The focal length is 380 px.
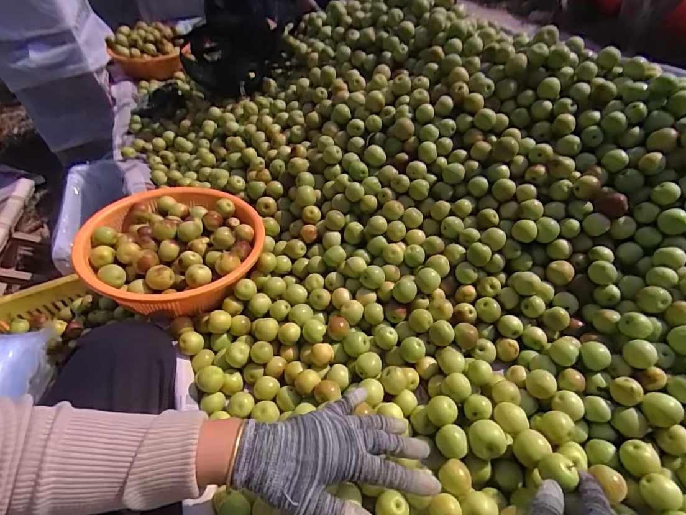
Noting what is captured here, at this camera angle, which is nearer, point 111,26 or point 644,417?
point 644,417

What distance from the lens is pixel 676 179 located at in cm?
53.1

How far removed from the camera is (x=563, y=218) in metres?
0.568

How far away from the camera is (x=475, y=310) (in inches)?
21.09

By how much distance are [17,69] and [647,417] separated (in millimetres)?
2244

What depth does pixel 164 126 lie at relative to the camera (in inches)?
43.40

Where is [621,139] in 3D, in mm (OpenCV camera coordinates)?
(421, -178, 573)

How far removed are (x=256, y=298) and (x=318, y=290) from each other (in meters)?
0.094

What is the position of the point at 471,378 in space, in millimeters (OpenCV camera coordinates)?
(163, 153, 479)

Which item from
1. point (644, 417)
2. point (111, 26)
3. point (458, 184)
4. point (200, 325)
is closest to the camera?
point (644, 417)

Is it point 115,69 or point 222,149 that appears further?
point 115,69

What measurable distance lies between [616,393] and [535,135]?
0.411m

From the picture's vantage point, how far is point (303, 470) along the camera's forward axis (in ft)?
1.013

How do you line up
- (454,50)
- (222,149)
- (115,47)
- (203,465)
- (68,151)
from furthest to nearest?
(68,151)
(115,47)
(222,149)
(454,50)
(203,465)

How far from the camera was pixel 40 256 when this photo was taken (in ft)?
4.428

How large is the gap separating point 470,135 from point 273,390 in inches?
20.26

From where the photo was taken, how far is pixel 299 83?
84.9 centimetres

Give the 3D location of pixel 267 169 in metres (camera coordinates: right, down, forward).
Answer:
(-0.143, -0.167, 0.718)

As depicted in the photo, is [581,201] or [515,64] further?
[515,64]

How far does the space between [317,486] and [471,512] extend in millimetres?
169

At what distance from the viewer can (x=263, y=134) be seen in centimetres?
80.5

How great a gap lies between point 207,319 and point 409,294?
29.6 centimetres

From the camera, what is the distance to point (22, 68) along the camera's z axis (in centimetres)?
154.7
